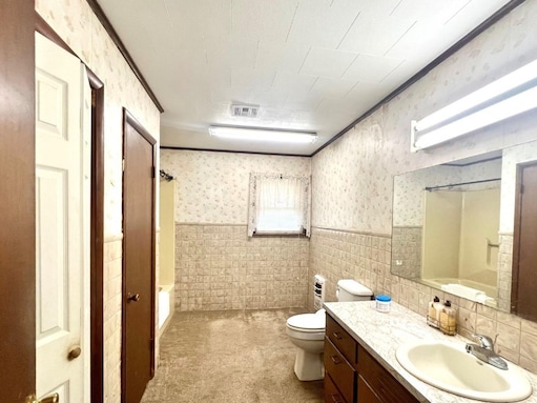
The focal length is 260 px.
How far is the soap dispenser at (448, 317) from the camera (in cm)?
143.3
